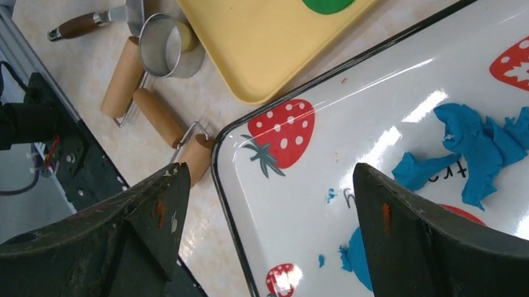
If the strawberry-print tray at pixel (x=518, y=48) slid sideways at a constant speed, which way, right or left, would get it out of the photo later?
left
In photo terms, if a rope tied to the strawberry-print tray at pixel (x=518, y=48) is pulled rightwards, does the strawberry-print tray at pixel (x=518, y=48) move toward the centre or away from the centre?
away from the centre
